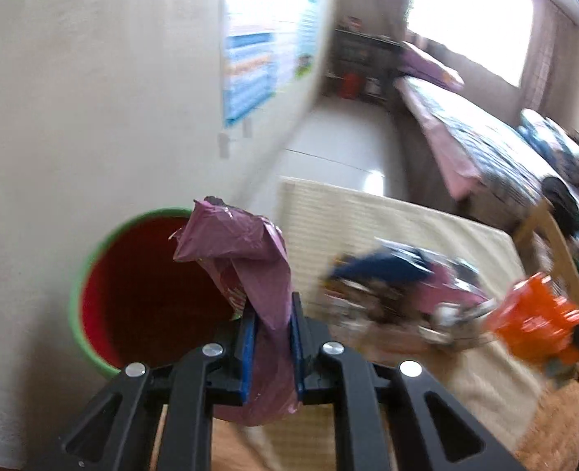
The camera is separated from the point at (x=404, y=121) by 155.3 cm.
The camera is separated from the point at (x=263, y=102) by 89.9 cm.
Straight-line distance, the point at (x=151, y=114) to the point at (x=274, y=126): 81.7 cm.
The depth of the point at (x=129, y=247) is 32.2 cm.
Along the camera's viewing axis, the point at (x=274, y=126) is 112.1 cm out.
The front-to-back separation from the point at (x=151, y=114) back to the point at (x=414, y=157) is 82.4 cm.
